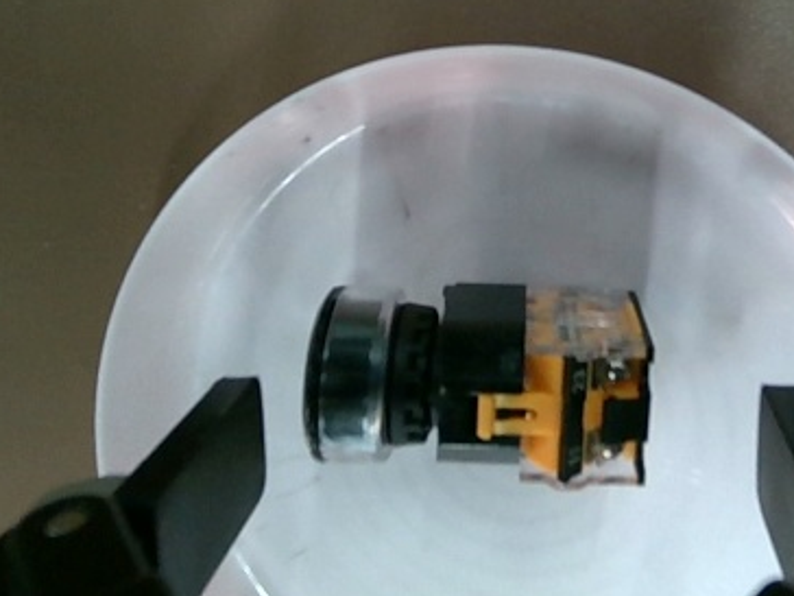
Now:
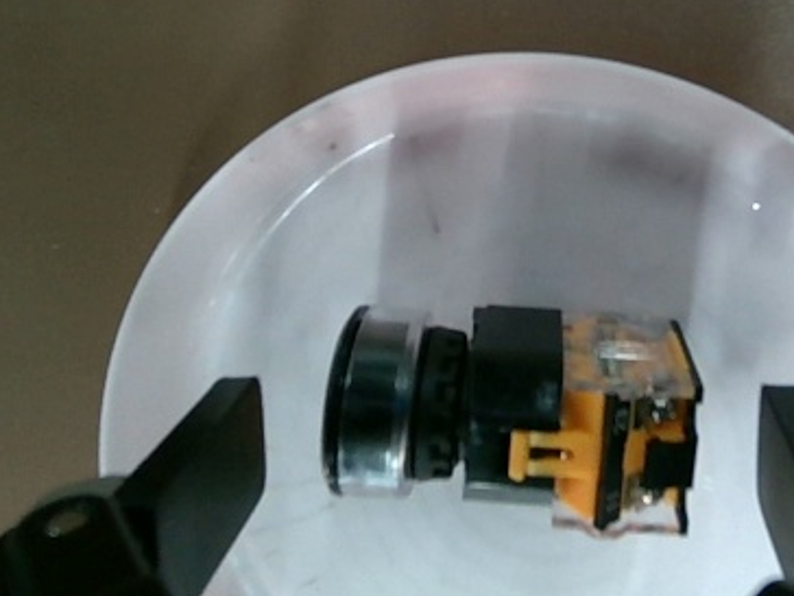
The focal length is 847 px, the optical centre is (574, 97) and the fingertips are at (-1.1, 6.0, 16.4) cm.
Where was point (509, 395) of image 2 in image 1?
[476, 361]
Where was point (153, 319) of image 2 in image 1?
[142, 310]
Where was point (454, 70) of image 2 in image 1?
[419, 64]
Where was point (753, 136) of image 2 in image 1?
[699, 118]
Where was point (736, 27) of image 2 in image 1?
[680, 16]
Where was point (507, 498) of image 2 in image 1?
[477, 458]
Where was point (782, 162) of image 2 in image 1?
[726, 142]
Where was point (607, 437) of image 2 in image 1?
[567, 397]
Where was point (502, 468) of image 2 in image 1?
[471, 429]
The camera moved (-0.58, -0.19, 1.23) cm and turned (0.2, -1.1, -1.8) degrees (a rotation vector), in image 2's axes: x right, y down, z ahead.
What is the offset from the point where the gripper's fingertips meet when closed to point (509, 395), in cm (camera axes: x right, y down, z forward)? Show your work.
In image 1: (476, 361)
Lens distortion: small
With the camera's turn undone = (476, 361) rotated by (-0.2, 1.1, 1.8) degrees = (484, 361)
Disparity in y = 361 − 395 = -34 px
Pixels from centre = 361 − 97 = 264 px
Depth = (focal length × move down − pixels from centre × move ahead) / disparity = (847 × (-0.19) − 264 × 1.23) / (-34) = (-160.93 − 324.72) / (-34) = -485.65 / (-34) = 14.3 cm
Right of the camera = (x − centre x) × depth / focal length = (509 − 574) × 14.3 / 847 = -1.1 cm
Down from the camera = (y − centre y) × depth / focal length = (395 − 97) × 14.3 / 847 = 5.0 cm
From the fingertips = (right, down, depth) − fingertips = (-1.1, 5.0, 14.3) − (-1.1, 6.0, 16.4) = (0.0, -1.0, -2.1) cm
Would closing now pinch that exact spot? maybe
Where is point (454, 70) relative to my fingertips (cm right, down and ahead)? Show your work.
In image 1: (419, 64)
Lens distortion: small, but the parallax is too slight for a reliable depth
Depth by eye ≈ 16.3 cm
Right of the camera = (x − centre x) × depth / focal length = (454 − 574) × 16.3 / 847 = -2.3 cm
Down from the camera = (y − centre y) × depth / focal length = (70 − 97) × 16.3 / 847 = -0.5 cm
From the fingertips = (right, down, depth) − fingertips = (-2.3, -0.5, 16.3) − (-1.1, 6.0, 16.4) = (-1.2, -6.5, -0.1) cm
Would closing now pinch that exact spot? no
